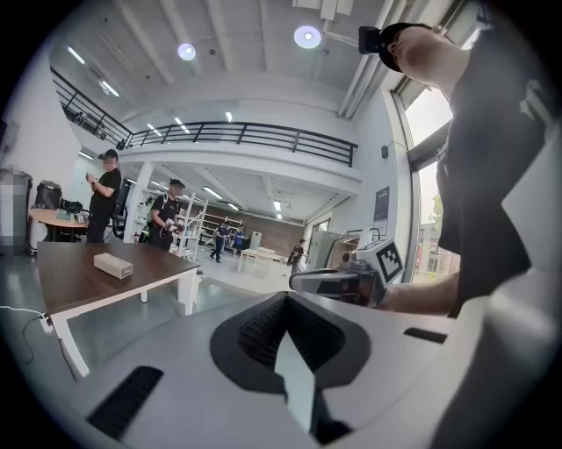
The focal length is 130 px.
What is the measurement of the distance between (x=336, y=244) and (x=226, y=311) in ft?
6.47

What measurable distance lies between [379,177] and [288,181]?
2.07m

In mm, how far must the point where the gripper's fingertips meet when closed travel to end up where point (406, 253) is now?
1792

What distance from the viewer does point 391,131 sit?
4.502ft

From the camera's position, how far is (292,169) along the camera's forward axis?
2.31 meters

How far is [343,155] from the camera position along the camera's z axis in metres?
2.56

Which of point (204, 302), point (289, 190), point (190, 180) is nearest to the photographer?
point (204, 302)

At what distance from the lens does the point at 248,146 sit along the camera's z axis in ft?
7.55

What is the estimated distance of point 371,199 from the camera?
1.84 metres

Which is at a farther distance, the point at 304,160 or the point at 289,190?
the point at 289,190

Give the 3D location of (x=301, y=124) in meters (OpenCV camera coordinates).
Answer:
(0.431, -2.449, 2.719)

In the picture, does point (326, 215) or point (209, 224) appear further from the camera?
point (209, 224)

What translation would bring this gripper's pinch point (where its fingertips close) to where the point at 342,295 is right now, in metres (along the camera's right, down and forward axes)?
(0.081, 0.054, 0.068)

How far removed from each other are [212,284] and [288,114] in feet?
14.83

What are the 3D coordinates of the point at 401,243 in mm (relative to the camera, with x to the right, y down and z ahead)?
(1341, 205, 1205)

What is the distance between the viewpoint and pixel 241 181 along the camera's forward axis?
3.77 meters

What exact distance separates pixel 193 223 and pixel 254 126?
2.72 meters

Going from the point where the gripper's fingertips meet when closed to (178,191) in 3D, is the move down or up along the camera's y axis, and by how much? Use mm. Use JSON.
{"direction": "up", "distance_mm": 569}

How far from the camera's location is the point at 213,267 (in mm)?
3959

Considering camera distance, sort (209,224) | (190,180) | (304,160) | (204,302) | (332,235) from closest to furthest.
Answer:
1. (204,302)
2. (304,160)
3. (332,235)
4. (190,180)
5. (209,224)

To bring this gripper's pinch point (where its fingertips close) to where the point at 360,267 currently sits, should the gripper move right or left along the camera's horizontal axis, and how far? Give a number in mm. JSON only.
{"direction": "right", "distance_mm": 120}

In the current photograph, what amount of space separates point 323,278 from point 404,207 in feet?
5.75

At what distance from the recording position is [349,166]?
8.328 feet

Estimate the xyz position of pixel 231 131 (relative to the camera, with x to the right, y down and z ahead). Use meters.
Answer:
(-1.248, -2.237, 2.655)

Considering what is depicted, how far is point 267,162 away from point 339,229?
83.06 inches

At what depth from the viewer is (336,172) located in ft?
7.41

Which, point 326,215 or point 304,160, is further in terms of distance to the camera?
point 326,215
